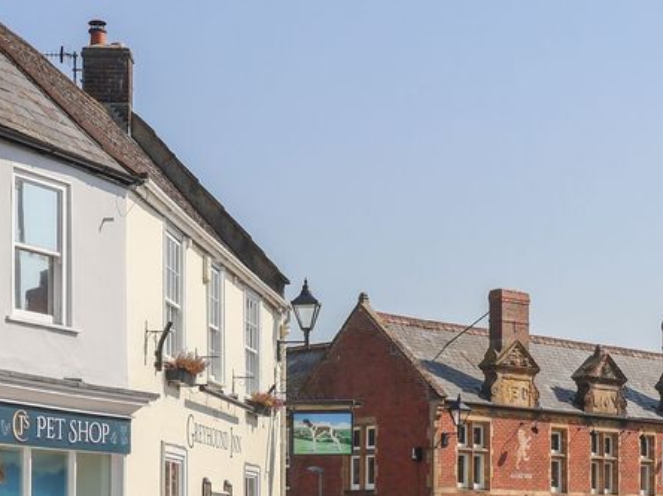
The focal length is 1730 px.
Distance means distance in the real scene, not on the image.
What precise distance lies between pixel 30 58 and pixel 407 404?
106 ft

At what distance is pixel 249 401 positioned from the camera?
103 ft

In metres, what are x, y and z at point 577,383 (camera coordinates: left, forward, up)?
(-9.24, 66.30, -5.12)

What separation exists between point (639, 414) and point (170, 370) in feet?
149

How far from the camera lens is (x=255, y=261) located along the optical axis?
35.6 meters

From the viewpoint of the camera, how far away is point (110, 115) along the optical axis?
33.5 meters

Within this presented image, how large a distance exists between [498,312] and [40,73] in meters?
36.5

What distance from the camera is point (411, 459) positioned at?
58.0 metres

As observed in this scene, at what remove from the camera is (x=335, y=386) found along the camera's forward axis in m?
61.3

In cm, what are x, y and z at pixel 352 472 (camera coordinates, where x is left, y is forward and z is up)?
(-71, 5951, -770)

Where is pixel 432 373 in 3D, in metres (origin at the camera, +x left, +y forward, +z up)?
(-3.44, 59.60, -4.28)

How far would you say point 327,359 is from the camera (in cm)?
6175

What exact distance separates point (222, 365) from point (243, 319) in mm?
2169

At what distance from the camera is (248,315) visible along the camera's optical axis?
32.5 m

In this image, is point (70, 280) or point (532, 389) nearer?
point (70, 280)

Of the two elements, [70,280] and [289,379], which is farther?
[289,379]

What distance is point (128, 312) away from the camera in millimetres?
23536

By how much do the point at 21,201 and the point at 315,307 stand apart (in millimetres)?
10964

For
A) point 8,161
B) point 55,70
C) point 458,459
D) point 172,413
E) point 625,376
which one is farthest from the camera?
point 625,376

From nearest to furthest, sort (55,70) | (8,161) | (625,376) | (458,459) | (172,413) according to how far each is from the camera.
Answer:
(8,161) → (172,413) → (55,70) → (458,459) → (625,376)

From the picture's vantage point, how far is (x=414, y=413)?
58498 millimetres

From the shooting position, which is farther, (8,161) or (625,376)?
(625,376)

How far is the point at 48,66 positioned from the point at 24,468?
11.1 m
